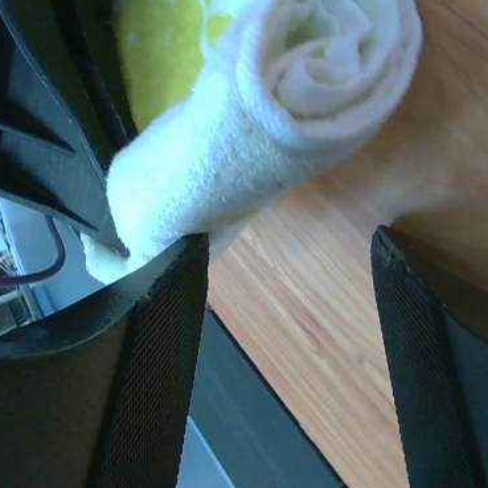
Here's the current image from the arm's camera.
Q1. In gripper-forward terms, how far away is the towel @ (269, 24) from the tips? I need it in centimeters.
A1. About 1.3 centimeters.

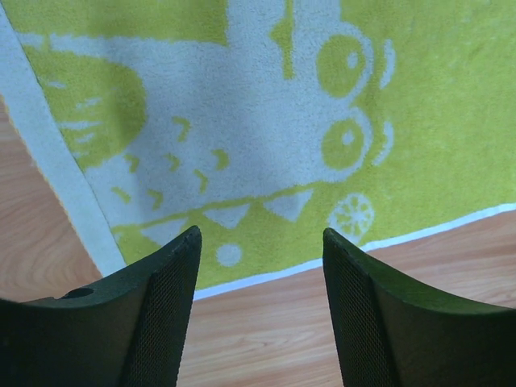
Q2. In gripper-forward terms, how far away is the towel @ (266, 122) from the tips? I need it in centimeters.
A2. About 4.0 centimeters.

